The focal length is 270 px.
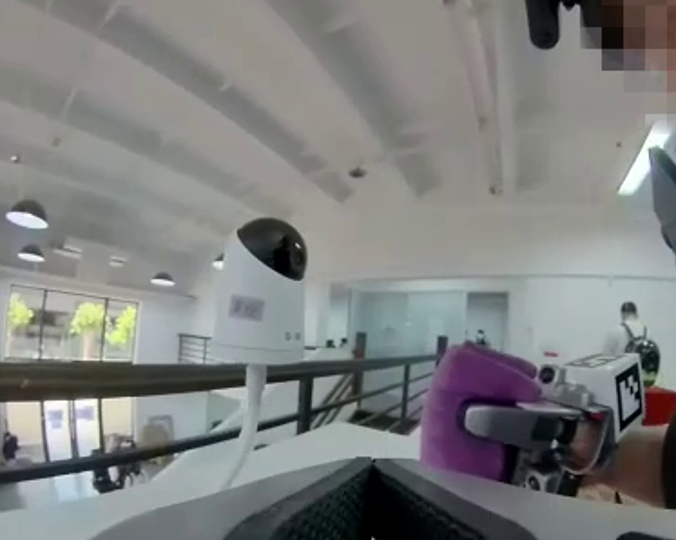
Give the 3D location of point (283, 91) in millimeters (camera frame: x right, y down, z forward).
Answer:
(-694, -2226, 3223)

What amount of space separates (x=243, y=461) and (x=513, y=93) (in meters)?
3.466

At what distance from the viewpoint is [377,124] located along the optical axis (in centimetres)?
336.2

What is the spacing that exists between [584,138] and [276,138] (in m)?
4.067

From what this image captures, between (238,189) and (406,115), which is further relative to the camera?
(238,189)

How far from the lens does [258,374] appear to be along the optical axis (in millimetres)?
212

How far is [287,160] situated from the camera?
429.7 centimetres

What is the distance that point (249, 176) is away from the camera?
497.6cm

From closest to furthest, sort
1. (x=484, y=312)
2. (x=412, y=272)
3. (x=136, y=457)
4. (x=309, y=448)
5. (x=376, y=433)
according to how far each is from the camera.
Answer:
(x=136, y=457)
(x=309, y=448)
(x=376, y=433)
(x=412, y=272)
(x=484, y=312)

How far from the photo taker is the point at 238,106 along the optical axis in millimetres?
3458

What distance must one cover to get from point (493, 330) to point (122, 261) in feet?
28.497

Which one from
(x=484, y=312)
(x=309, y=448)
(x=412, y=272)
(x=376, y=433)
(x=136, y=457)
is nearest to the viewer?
(x=136, y=457)

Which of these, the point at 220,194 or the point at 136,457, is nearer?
the point at 136,457

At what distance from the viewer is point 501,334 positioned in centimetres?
506.3

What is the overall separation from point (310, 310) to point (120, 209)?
466.1 cm

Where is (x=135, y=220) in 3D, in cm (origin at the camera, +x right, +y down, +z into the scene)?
(-457.5, -127.2, 564.7)

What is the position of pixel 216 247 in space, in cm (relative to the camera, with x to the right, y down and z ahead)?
(-315.7, -65.2, 703.5)

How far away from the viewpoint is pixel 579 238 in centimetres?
315.1

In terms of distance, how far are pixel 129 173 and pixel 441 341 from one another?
19.709 feet

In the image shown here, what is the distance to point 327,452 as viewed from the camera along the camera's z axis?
776 millimetres

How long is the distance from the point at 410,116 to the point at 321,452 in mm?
3661

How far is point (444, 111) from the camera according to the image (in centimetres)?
301.8

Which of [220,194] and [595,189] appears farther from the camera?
[220,194]
